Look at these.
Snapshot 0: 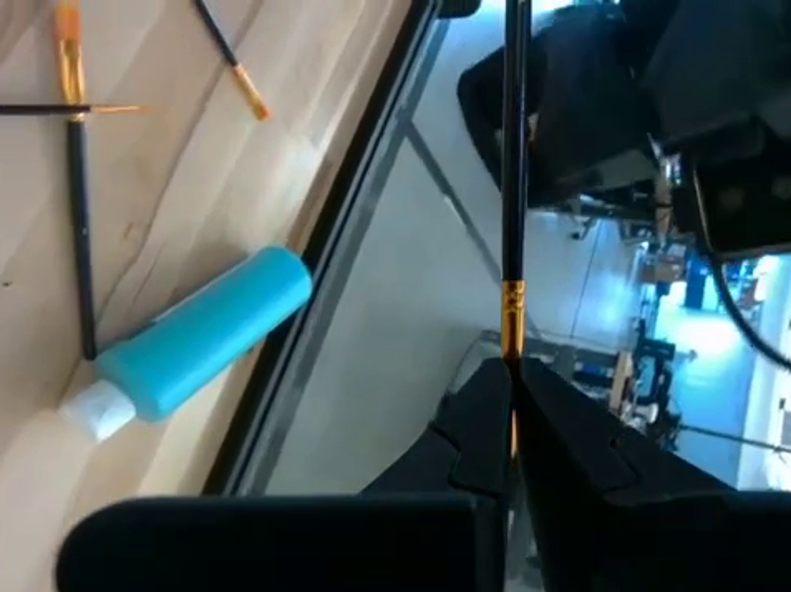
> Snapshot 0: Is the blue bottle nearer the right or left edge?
Left
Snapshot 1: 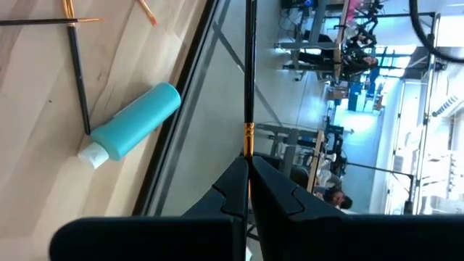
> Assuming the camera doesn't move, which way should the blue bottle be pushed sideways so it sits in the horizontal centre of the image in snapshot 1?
Right
